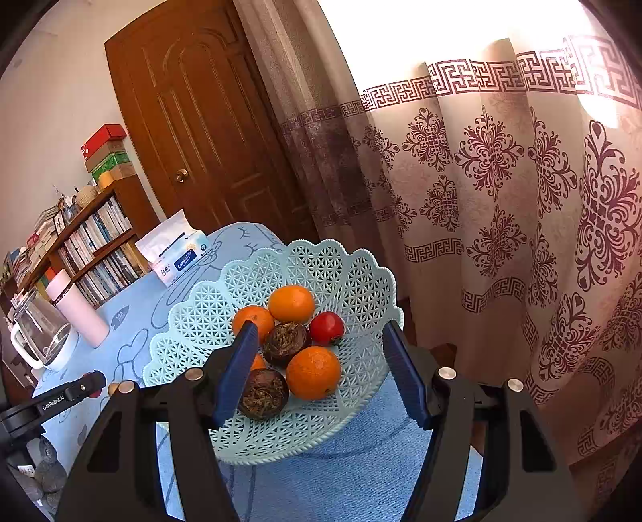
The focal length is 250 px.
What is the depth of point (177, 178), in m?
1.110
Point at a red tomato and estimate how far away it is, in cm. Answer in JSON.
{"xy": [326, 327], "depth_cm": 19.2}
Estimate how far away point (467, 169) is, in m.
0.288
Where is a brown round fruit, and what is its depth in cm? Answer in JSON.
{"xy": [266, 394], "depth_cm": 14.5}
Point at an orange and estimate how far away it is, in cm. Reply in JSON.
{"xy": [313, 374], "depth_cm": 14.5}
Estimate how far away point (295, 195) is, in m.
1.295
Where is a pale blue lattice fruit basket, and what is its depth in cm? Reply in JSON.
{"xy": [348, 285], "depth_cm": 22.0}
